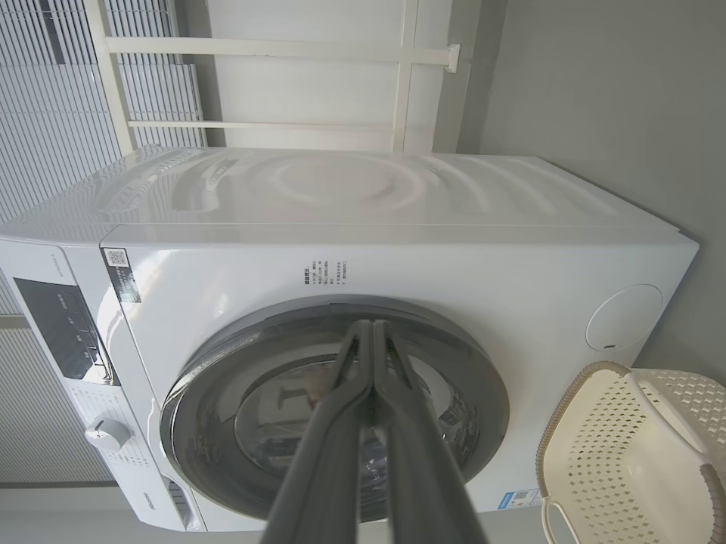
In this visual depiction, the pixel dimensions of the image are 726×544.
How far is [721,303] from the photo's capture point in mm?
451

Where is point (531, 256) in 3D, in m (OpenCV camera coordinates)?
(0.198, -0.018, 0.443)

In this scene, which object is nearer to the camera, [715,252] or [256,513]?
[715,252]

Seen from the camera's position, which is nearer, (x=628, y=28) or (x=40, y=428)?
(x=628, y=28)

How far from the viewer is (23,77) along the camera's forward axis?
129.8cm

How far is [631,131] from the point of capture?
0.613 metres

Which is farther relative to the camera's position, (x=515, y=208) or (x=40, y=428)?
(x=40, y=428)

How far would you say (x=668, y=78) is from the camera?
54.2 centimetres

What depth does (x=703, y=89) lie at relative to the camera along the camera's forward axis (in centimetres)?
48.6

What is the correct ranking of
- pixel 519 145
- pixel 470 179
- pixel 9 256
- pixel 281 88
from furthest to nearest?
pixel 281 88
pixel 519 145
pixel 470 179
pixel 9 256

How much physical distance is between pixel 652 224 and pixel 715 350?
0.184 metres

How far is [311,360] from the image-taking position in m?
0.485

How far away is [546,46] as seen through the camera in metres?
0.866

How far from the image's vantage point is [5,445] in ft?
6.652

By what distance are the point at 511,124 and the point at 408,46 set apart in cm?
45.5

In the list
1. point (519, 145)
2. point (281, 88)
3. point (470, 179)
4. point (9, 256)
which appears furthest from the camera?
point (281, 88)

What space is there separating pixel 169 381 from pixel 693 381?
26.17 inches

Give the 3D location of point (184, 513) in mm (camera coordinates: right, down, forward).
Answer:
(-350, 473, 681)

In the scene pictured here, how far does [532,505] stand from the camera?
2.458 feet

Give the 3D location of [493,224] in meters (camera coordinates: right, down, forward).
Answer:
(0.165, -0.061, 0.480)

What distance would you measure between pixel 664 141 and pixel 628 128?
86 millimetres

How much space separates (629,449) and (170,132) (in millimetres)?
1593

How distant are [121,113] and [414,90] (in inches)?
37.67
